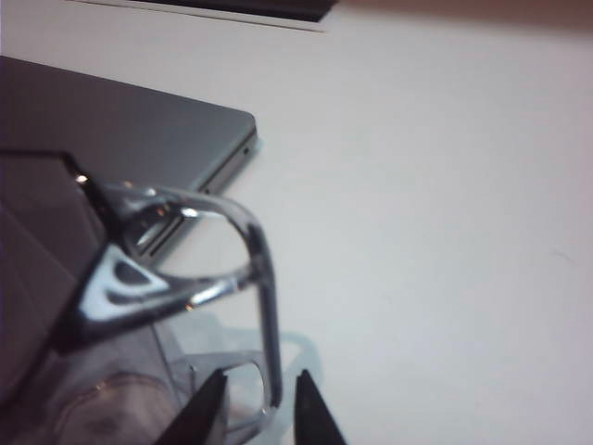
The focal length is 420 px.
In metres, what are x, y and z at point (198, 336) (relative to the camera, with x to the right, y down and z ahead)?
(-0.043, 0.049, 0.177)

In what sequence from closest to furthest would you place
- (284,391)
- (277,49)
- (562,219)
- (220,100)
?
(284,391) < (562,219) < (220,100) < (277,49)

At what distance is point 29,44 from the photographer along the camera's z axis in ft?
1.305

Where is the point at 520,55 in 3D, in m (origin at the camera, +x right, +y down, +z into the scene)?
(0.164, -0.124, 0.317)

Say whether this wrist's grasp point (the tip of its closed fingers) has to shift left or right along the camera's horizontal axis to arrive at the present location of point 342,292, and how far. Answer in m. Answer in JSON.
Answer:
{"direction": "right", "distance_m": 0.027}

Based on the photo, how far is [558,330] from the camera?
0.168m

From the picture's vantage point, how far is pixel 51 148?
9.54 inches

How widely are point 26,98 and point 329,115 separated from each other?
7.99 inches

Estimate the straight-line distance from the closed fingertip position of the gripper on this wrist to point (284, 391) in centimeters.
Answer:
6.9

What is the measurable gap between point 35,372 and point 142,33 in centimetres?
33.2

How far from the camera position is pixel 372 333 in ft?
0.566

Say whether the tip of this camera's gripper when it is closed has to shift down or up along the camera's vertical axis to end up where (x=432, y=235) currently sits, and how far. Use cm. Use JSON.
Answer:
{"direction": "up", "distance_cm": 3.0}

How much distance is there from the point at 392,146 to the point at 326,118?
0.167ft

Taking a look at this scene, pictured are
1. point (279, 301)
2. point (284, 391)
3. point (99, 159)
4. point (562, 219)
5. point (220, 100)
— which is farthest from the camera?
point (220, 100)

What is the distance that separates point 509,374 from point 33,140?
272 millimetres

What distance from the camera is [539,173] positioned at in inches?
9.02

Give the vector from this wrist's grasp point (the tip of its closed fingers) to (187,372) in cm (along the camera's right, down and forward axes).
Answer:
(-3.6, 2.2, 7.0)

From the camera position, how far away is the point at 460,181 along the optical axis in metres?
0.230

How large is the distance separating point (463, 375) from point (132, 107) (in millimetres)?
237

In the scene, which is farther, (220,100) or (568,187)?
(220,100)

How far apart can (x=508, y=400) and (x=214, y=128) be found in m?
0.195

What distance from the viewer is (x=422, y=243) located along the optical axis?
203mm

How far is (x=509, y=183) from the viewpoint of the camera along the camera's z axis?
226 mm

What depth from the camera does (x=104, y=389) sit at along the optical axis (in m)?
0.162

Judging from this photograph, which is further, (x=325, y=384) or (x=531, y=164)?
(x=531, y=164)

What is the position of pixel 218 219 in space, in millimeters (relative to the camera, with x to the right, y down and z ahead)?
(-44, -1, 223)
